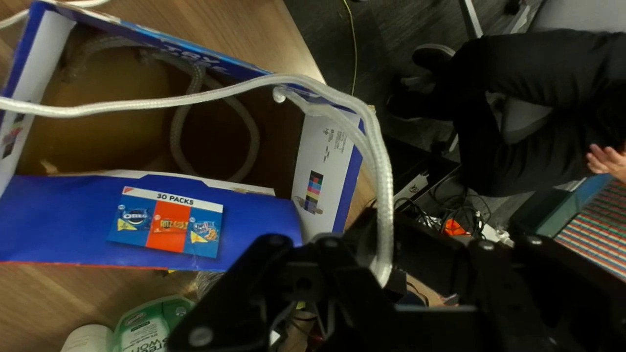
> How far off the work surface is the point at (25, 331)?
Its height is 0.0 inches.
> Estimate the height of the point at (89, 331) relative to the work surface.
Its height is 0.7 inches.
